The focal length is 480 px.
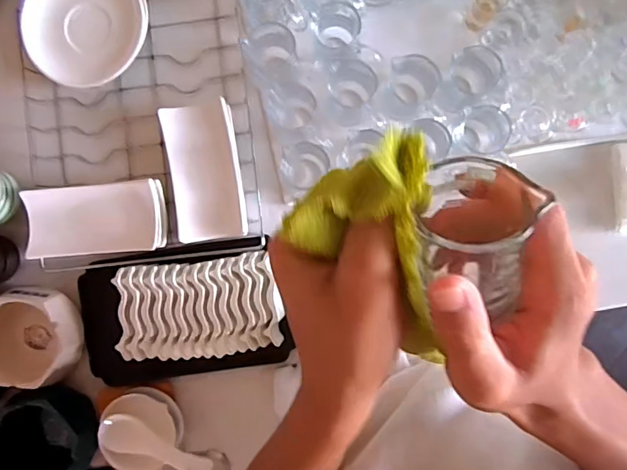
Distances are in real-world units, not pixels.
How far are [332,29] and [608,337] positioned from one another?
135.3 cm

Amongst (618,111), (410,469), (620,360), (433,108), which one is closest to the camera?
(410,469)

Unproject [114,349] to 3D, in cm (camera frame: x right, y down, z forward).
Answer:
(-22.5, 12.8, 54.0)

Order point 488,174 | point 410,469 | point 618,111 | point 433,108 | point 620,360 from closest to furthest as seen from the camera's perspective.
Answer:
point 488,174 → point 410,469 → point 433,108 → point 618,111 → point 620,360

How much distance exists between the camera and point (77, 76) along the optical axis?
0.558 meters

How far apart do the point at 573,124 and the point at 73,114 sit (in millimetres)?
598

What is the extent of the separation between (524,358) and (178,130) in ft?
1.408

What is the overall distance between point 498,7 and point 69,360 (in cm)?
62.0

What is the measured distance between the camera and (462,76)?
1.815ft

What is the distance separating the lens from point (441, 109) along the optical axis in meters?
0.511

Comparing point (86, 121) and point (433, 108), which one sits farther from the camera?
point (86, 121)

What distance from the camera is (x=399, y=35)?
561 mm

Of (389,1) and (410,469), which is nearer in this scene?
(410,469)

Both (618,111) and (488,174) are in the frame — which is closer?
(488,174)

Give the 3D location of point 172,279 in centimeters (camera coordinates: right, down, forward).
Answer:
(-15.8, 5.0, 53.7)

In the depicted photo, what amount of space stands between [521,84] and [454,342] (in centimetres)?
41.7

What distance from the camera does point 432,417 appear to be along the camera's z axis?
1.087 feet

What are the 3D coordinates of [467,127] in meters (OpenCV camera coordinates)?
(0.174, -0.123, 0.557)

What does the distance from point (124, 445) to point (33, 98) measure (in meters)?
0.420

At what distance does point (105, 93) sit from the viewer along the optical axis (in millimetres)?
573

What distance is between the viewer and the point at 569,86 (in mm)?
530

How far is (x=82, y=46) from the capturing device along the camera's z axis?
55.5 centimetres

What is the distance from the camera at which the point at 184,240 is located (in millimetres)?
528
